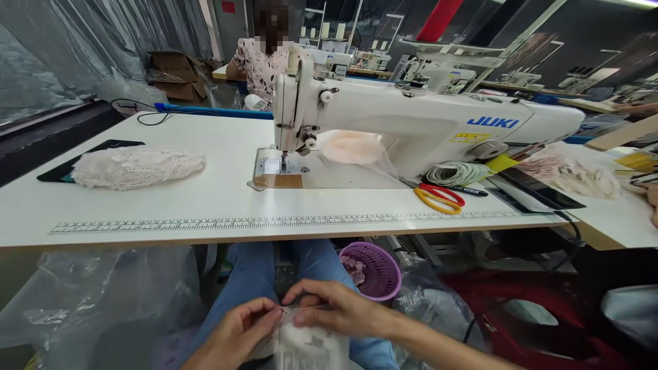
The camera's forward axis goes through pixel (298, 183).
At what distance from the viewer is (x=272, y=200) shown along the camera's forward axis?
0.982 ft

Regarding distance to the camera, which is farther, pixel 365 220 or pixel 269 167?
pixel 269 167

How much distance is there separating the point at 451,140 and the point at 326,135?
0.264 m

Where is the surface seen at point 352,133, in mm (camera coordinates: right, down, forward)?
(154, -188, 458)

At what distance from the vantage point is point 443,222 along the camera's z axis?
31.2 cm

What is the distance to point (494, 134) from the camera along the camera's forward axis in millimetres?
287

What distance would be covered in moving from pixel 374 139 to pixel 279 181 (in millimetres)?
331

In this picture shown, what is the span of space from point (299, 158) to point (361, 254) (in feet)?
2.835

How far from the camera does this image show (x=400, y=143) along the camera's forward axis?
351 mm

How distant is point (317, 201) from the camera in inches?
12.16

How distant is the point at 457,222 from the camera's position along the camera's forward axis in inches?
12.52

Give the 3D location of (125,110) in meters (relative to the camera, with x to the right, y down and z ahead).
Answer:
(-1.613, -0.905, 1.501)

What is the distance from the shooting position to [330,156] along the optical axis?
41.6 centimetres

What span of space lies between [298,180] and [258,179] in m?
0.084

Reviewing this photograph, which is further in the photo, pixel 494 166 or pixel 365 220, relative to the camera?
pixel 494 166

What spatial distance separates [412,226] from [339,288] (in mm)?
195

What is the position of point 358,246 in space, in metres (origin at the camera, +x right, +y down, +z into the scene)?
(0.328, 0.461, 0.873)

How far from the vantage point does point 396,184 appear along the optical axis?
0.375 meters

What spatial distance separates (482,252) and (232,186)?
1.617 meters

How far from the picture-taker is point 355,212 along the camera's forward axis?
11.79 inches
